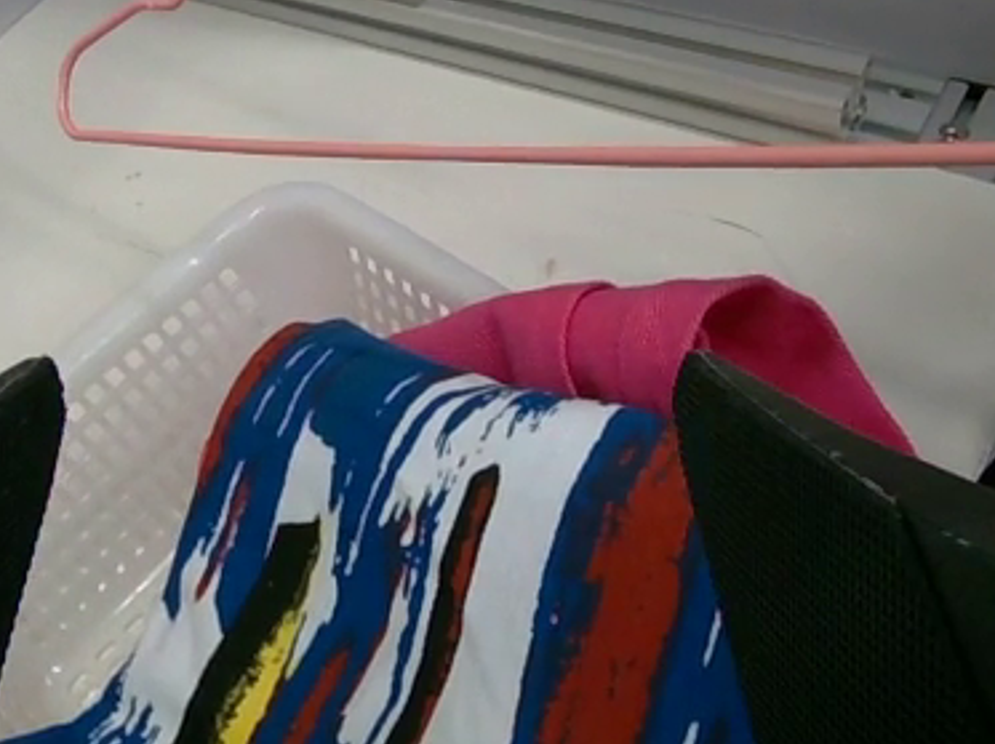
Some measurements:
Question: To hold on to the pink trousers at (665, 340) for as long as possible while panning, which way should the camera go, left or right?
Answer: right

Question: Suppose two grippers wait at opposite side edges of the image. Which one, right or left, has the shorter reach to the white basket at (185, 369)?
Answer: left

